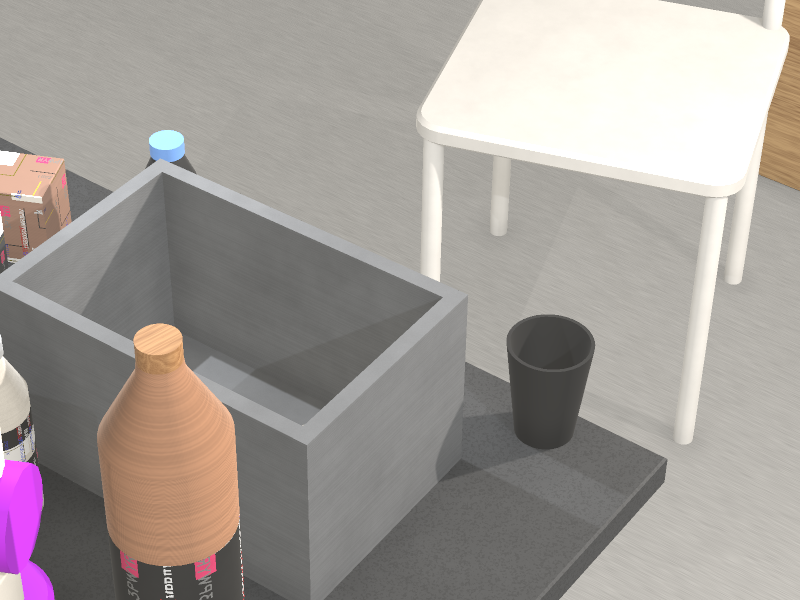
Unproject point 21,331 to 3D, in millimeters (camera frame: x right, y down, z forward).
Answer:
(-285, 24, 1481)

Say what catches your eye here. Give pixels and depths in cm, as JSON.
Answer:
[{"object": "cup", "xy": [547, 390], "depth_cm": 153.7}]

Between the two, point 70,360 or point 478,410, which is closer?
point 70,360

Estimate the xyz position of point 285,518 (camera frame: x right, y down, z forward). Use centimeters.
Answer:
(-8.2, 15.6, 140.6)

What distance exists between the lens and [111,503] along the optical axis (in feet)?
4.148

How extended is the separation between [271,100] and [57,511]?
1.983 metres

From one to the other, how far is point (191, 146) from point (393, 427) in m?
1.947

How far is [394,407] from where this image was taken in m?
1.438

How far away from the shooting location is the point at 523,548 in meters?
1.504

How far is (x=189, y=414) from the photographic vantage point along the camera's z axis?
122.5 centimetres

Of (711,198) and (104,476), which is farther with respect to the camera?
(711,198)

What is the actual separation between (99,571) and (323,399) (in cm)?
24.8

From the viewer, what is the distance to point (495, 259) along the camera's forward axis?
3.103 metres

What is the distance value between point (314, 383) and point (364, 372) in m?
0.221

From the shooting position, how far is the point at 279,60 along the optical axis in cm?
354.3

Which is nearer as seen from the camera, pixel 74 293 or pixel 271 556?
pixel 271 556

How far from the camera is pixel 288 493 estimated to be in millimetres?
1387

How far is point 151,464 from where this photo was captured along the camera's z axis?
1.225m
